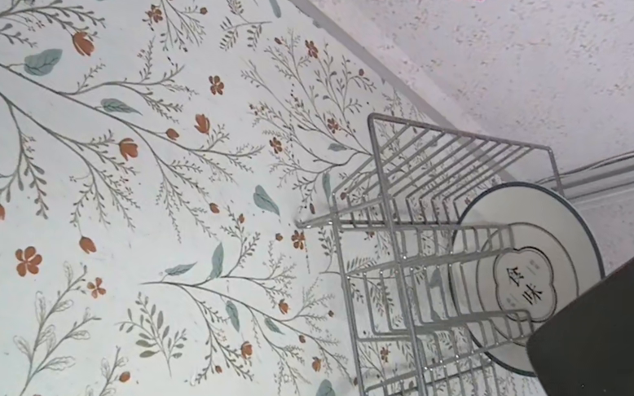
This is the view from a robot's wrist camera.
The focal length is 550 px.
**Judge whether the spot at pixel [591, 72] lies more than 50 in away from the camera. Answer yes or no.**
no

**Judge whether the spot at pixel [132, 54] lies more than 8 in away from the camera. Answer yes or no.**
yes

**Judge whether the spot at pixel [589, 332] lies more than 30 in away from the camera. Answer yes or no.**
no

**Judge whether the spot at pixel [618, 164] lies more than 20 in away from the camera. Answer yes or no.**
yes

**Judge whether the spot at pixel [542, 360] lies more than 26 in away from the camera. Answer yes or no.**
no

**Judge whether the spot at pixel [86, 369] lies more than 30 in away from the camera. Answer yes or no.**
no

